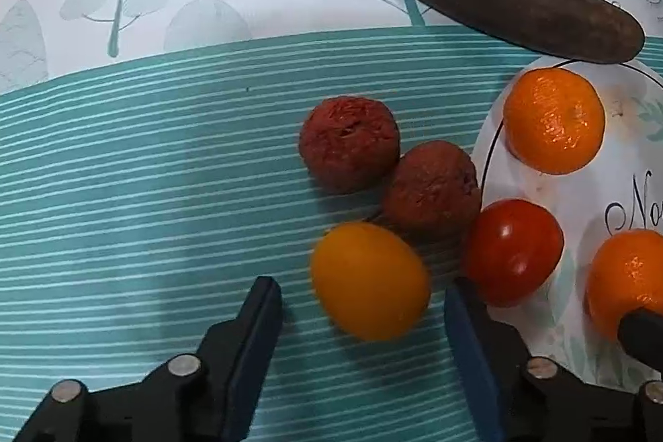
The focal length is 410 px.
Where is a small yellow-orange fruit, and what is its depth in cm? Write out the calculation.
Pixel: (370, 279)
Edges: (321, 237), (415, 325)
Size in pixels = √((415 − 321)² + (325 − 237)²) = 129 px
True size ≈ 3.6 cm
Distance from the camera = focal length × true size ÷ size in pixels = 410 × 3.6 ÷ 129 = 11.4 cm
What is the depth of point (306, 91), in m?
0.146
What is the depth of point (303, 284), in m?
0.129
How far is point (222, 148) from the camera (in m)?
0.136
